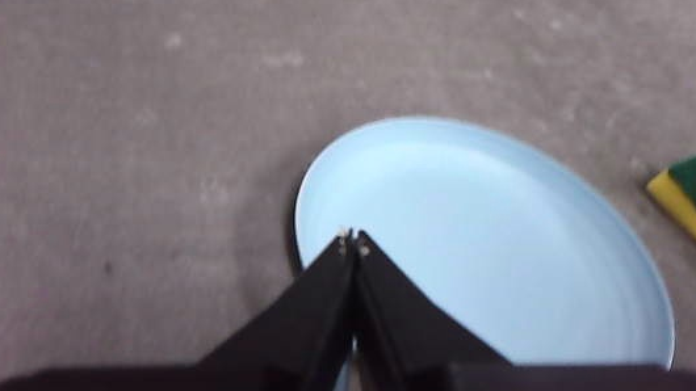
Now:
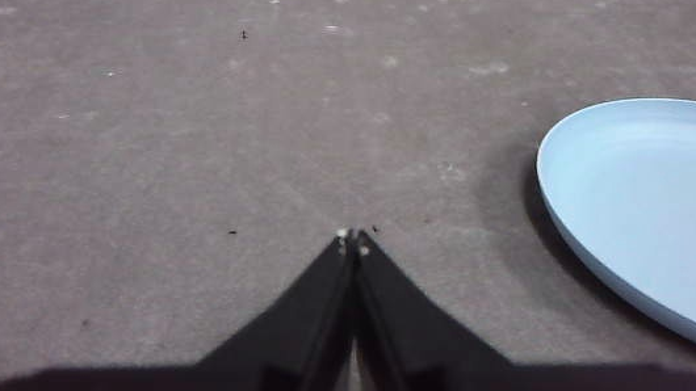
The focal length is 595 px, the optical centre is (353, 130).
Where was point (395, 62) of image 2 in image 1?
[179, 41]
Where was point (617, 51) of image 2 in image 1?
[414, 49]
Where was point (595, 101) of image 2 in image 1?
[378, 111]
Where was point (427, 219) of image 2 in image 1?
[173, 254]
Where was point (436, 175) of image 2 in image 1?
[196, 195]
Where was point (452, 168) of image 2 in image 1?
[216, 186]
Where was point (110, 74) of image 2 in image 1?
out of view
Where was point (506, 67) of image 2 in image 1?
[300, 59]
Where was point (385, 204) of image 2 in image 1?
[127, 233]
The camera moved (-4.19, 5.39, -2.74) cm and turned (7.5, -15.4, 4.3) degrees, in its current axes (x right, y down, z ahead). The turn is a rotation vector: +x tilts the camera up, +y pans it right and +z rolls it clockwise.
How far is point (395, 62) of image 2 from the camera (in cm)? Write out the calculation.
Match in image 1: (179, 41)
Lens distortion: small
Corrected for the turn = (179, 41) rotated by (-7.5, 15.4, -4.3) degrees = (342, 129)
Disparity in y = 129 - 62 = 67 px
Pixels from centre = 129 - 130 = -1 px
Depth = (focal length × move down - pixels from centre × move ahead) / disparity = (595 × 5.39 - (-1) × (-2.74)) / 67 = (3207.05 - 2.74) / 67 = 3204.31 / 67 = 47.8 cm
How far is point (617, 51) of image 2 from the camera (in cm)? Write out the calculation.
Match in image 1: (414, 49)
Lens distortion: small
Corrected for the turn = (414, 49) rotated by (-7.5, 15.4, -4.3) degrees = (579, 114)
Disparity in y = 114 - 51 = 63 px
Pixels from centre = 114 - 130 = -16 px
Depth = (focal length × move down - pixels from centre × move ahead) / disparity = (595 × 5.39 - (-16) × (-2.74)) / 63 = (3207.05 - 43.84) / 63 = 3163.21 / 63 = 50.2 cm
